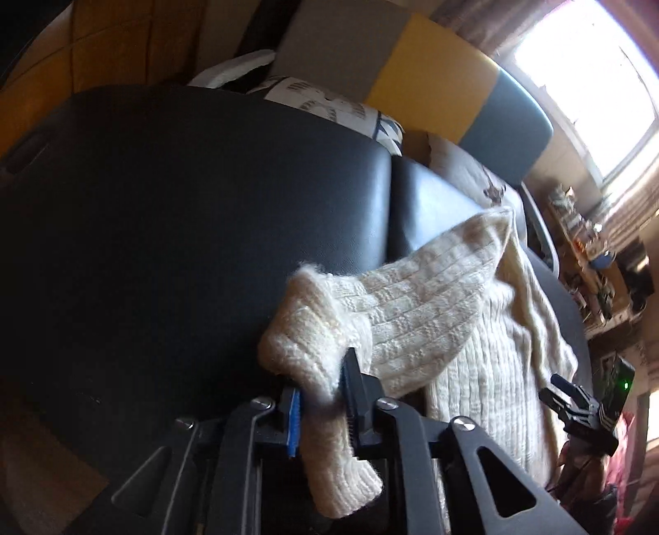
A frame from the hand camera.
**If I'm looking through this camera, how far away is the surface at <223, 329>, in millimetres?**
193 millimetres

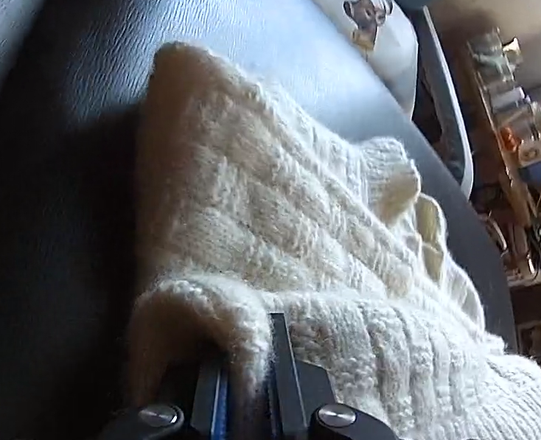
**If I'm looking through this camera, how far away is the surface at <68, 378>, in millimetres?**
120 millimetres

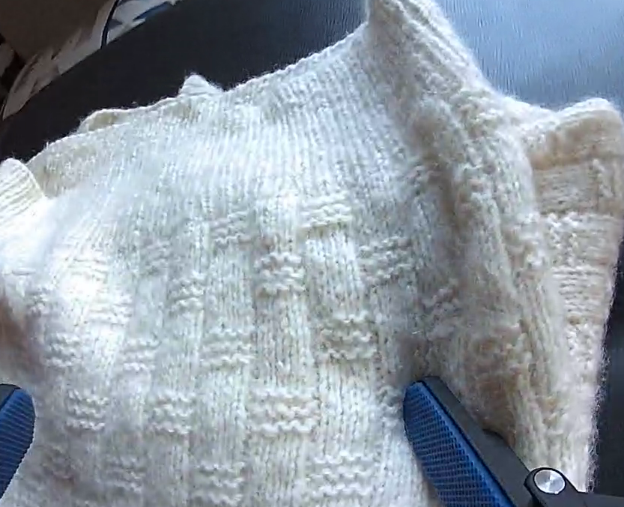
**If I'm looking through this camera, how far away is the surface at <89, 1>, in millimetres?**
814 millimetres

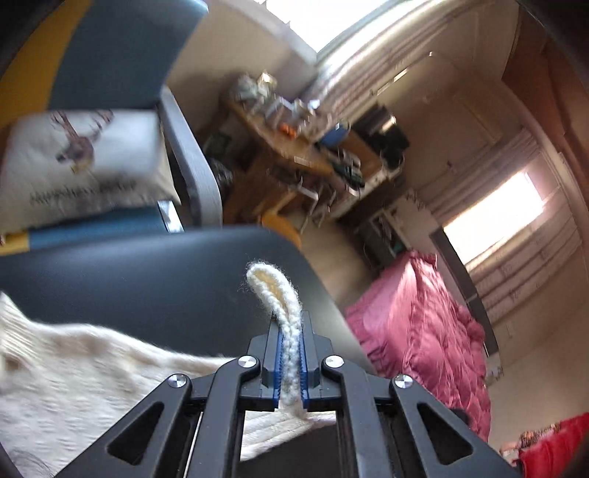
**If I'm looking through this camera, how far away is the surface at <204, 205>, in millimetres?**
442 millimetres

